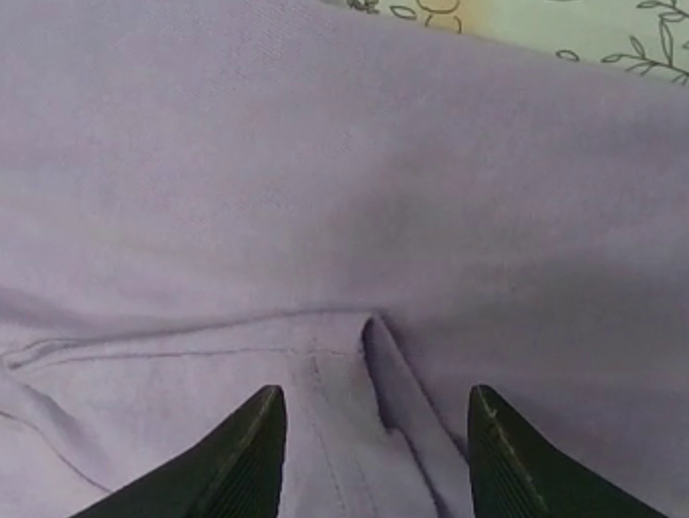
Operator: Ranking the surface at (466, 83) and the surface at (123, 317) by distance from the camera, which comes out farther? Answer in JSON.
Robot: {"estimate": "surface at (123, 317)"}
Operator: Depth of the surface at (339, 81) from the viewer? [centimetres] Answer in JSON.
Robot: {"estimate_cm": 15}
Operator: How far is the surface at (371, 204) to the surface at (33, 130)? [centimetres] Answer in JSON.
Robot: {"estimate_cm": 9}
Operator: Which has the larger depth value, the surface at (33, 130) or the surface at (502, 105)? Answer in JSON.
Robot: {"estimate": "surface at (33, 130)"}
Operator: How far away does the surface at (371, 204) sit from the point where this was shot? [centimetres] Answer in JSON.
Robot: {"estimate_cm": 16}
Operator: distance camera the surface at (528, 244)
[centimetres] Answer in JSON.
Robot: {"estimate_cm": 14}
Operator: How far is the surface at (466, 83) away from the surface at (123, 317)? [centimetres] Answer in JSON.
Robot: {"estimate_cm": 10}
